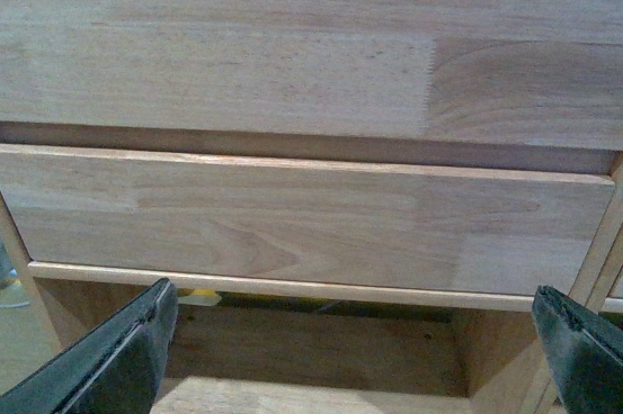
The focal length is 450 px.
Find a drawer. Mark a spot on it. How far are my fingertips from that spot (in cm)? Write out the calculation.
Where the fingertips would meet: pixel (353, 299), depth ≈ 10.2 cm
Drawer: pixel (308, 221), depth ≈ 40.8 cm
Ahead = object depth − fingertip depth = 40.8 − 10.2 = 30.6 cm
Right of the fingertips ≈ -1.4 cm
Down from the fingertips ≈ -0.6 cm
Distance = √(ahead² + right² + down²) = √(30.6² + (-1.4)² + (-0.6)²) = 30.6 cm
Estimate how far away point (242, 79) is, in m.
0.341
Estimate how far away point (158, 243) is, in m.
0.438
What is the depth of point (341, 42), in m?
0.320
